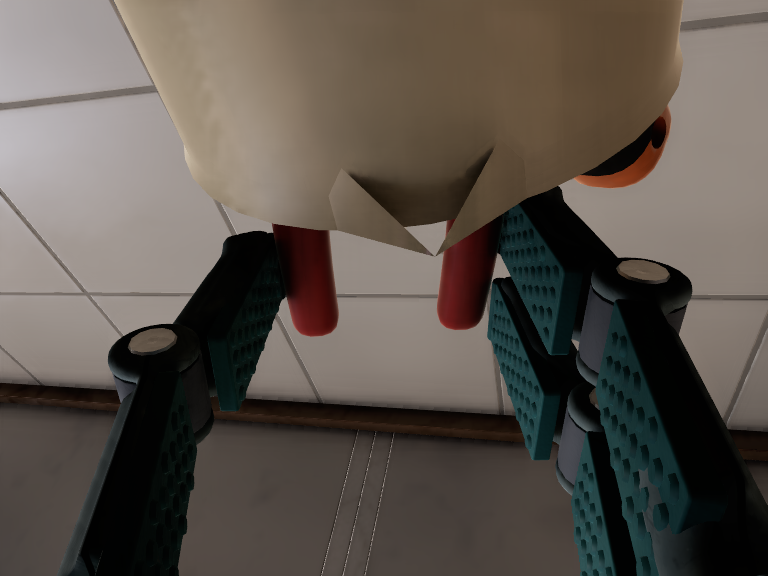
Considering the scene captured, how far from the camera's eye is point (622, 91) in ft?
0.295

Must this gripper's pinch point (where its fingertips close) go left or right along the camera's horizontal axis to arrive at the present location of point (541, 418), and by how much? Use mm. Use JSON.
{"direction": "right", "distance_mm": 29}

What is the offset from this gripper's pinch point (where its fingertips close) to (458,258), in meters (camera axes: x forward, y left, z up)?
(0.006, -0.017, 0.009)

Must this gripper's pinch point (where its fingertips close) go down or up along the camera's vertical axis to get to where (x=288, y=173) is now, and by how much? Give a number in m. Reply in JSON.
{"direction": "up", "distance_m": 0.021}

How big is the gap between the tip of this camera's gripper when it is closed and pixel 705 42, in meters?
0.184

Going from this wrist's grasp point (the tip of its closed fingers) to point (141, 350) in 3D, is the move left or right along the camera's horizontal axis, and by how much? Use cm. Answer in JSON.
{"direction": "left", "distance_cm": 4.1}

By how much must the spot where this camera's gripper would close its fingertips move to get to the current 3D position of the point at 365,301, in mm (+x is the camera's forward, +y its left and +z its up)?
(248, 14, -7)

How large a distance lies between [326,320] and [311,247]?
0.027 metres

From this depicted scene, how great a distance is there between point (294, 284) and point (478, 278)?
1.82 inches

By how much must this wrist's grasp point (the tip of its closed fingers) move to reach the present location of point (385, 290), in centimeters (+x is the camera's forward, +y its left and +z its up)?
(23.5, 0.0, 0.0)

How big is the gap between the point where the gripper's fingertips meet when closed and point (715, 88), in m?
0.191

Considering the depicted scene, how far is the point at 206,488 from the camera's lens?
472 mm

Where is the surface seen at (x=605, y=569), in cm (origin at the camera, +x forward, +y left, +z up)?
(7.5, -3.0, -3.8)

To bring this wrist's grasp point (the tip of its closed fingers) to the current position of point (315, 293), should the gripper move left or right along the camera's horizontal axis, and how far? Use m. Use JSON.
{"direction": "left", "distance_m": 0.018}

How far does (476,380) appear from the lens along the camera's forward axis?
1.379ft

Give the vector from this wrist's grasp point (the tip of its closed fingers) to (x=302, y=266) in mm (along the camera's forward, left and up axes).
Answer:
(4, 21, 7)

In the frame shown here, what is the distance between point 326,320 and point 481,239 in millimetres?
47

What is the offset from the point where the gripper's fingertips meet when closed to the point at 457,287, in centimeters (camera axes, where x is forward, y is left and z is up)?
(1.3, -1.8, 0.2)

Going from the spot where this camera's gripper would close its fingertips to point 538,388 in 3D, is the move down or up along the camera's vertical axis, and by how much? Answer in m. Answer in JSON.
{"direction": "down", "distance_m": 0.018}

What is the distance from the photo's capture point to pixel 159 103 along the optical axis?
293 mm
